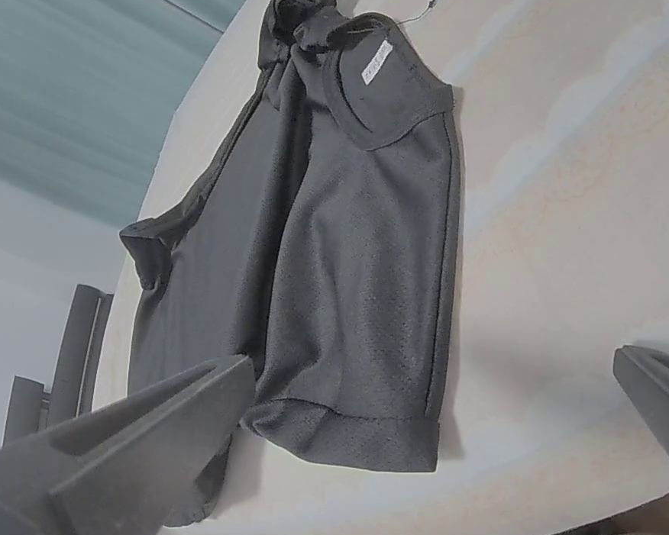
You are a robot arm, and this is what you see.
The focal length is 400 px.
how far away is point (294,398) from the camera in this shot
Approximately 19.2cm.
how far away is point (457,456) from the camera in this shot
Approximately 12.7cm.
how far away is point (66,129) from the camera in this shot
Approximately 194.1cm.
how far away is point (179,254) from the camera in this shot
Approximately 52.0cm.
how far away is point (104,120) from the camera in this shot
Approximately 191.8cm.
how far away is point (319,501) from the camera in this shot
Approximately 18.4cm.
